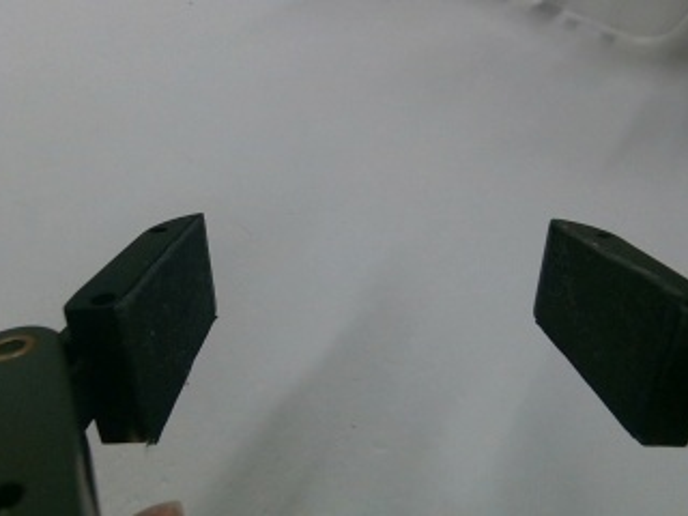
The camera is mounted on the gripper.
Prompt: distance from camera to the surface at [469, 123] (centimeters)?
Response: The surface at [469, 123] sits about 24.1 cm away.

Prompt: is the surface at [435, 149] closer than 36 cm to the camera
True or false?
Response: true

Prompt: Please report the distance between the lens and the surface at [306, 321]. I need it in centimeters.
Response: Roughly 16.7 cm from the viewpoint.

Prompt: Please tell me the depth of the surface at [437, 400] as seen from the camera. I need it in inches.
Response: The surface at [437, 400] sits about 6.0 in away.

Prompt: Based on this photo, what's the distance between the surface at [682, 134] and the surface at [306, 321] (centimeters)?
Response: Just about 22.9 cm.

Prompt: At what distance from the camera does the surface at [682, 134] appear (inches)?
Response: 9.8 in.

